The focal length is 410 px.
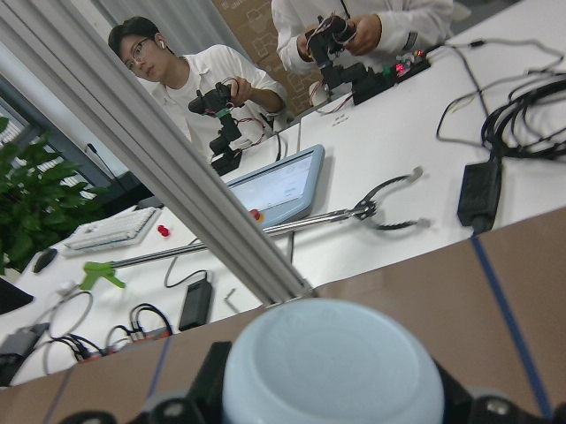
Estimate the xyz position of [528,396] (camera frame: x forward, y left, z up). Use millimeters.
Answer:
(352, -210, -159)

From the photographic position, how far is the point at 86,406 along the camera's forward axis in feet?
2.18

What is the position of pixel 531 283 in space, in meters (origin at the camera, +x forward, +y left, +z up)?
(0.418, -0.251, -0.073)

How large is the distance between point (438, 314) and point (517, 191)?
267 millimetres

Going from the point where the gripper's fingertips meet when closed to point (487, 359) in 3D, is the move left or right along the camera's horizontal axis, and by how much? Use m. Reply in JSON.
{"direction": "right", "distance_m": 0.181}

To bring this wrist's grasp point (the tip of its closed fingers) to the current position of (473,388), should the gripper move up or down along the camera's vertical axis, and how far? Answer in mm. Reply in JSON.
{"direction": "down", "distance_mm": 106}

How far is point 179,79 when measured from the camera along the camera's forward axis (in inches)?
58.89

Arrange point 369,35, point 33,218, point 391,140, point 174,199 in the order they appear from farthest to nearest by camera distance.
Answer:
point 33,218, point 369,35, point 391,140, point 174,199

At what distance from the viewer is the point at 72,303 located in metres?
1.13

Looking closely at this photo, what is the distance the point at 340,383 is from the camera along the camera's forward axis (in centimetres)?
11.4

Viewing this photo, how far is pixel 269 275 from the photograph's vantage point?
51.4cm

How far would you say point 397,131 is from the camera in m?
0.87

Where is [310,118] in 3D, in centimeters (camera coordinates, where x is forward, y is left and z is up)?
(113.2, -7.2, 25.7)

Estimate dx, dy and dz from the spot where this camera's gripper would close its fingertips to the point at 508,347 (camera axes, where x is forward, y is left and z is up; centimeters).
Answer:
(22.7, -20.0, -7.1)

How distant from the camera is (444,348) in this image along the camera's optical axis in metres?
0.42

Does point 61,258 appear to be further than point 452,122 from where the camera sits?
Yes

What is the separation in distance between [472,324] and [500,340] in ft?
0.10

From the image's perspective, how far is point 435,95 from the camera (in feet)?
2.88

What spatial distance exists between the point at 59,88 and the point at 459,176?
1.919ft

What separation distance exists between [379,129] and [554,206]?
42.6 centimetres

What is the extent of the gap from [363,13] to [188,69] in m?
0.65

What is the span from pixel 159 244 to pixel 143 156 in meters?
0.72

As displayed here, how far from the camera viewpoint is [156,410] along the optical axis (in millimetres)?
108

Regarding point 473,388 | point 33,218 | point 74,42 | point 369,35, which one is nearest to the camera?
point 74,42

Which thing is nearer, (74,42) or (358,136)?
(74,42)

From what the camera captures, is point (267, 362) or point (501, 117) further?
point (501, 117)

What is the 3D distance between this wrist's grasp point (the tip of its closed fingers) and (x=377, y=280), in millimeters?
378
